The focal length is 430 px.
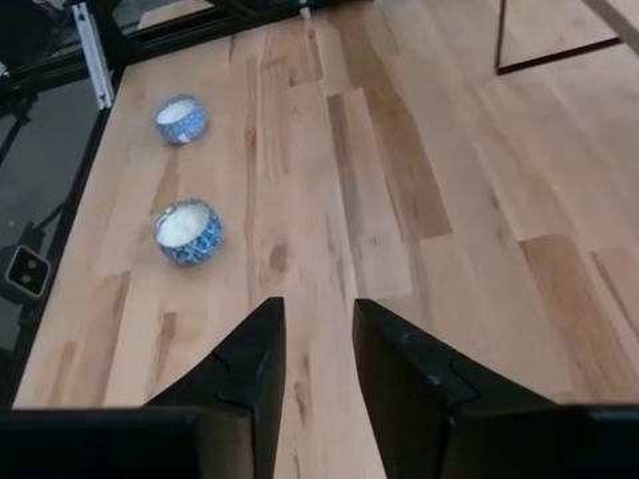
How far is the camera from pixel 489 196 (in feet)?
1.277

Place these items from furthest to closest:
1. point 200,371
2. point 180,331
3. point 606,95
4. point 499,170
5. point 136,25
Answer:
point 136,25
point 606,95
point 499,170
point 180,331
point 200,371

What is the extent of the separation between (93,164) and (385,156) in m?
0.379

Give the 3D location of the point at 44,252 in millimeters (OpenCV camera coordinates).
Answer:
(-303, 14, 449)

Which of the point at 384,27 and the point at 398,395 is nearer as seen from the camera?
the point at 398,395

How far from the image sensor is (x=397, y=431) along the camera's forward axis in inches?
3.08

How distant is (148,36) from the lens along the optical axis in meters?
0.695

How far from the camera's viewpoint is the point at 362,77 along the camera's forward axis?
0.526 metres

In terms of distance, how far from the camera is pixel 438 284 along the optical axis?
13.78 inches

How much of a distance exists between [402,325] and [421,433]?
2.4 cm

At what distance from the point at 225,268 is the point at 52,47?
62.6cm

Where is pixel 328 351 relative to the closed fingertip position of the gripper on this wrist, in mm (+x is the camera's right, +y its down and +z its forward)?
(5, 69, 226)

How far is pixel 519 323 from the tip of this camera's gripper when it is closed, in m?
0.257

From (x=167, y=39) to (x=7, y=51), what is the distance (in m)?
0.288

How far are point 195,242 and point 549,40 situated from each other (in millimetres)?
445

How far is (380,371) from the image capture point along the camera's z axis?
85 mm

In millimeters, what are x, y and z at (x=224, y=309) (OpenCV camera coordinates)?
(-85, 62, 376)

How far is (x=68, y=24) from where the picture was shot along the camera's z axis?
2.288ft

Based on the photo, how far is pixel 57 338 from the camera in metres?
0.392

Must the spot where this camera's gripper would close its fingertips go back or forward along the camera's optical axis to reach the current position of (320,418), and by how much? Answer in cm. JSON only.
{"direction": "forward", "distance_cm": 19.8}

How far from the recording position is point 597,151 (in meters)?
0.394

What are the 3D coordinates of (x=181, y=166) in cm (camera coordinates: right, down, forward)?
(-16.5, -8.7, 50.2)

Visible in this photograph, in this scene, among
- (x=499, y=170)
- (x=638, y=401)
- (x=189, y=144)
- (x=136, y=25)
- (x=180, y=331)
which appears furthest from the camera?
(x=136, y=25)

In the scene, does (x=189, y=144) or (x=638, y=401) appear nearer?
(x=638, y=401)

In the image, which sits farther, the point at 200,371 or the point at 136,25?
the point at 136,25

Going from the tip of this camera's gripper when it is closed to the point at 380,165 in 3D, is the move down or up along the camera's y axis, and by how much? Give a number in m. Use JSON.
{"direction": "up", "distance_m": 0.092}

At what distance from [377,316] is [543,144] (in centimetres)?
38.6
